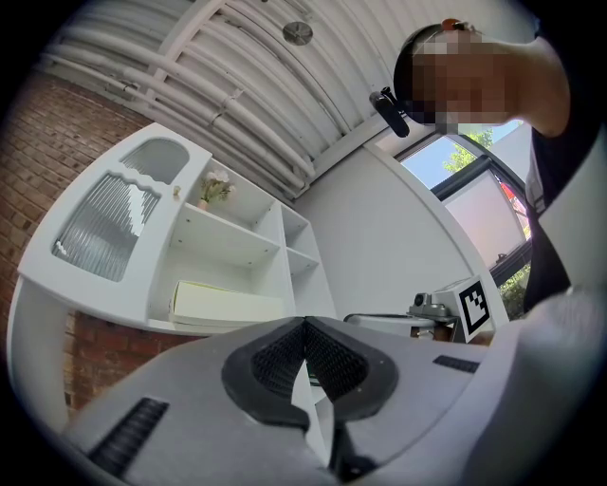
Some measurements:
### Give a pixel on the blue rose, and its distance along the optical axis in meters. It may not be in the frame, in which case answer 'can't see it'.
can't see it

